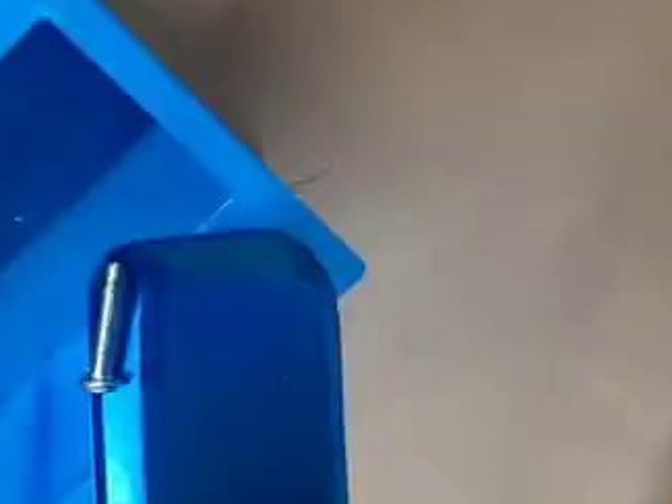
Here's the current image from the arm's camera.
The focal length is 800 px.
From the lens, the point at <271, 432> is about 162mm away.
The direct distance between the point at <319, 184> and the point at <75, 459> works out to 124mm.
Between the point at <75, 459> and the point at <410, 319>, the more distant from the lens is the point at <410, 319>.
The point at <319, 184> appears at a camera distance of 295mm.
Measured from the camera, the point at <367, 149> is 293mm away.
The point at <149, 302> lies at roughly 163mm from the camera.
The actual distance between the point at <367, 149> and the point at <410, 319> is close to 79mm.
